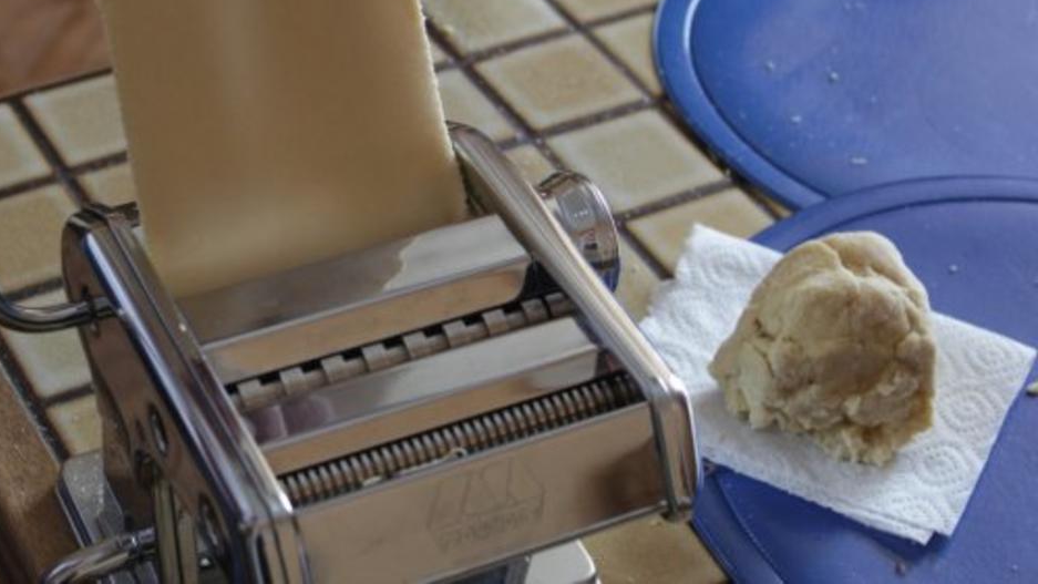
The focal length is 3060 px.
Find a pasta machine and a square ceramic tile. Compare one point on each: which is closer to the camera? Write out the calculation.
Pasta machine: at (381, 402), depth ≈ 101.3 cm
Square ceramic tile: at (635, 159), depth ≈ 142.2 cm
Compare the depths: 101.3 < 142.2
Closer to the camera: pasta machine
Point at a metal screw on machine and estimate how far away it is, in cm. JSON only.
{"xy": [585, 219], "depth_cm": 109.7}
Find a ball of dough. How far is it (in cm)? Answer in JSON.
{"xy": [834, 350], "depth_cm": 122.4}
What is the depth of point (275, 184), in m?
1.070
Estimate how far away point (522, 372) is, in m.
1.021
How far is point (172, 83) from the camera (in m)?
1.048
